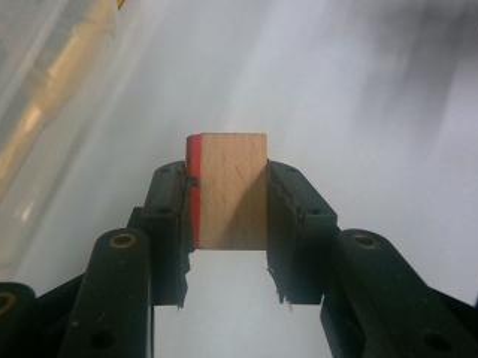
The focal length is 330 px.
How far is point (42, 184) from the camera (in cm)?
25.1
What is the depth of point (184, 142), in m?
0.264
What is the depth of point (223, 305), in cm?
23.1
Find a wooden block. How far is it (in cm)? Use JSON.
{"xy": [232, 225], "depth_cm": 8.7}
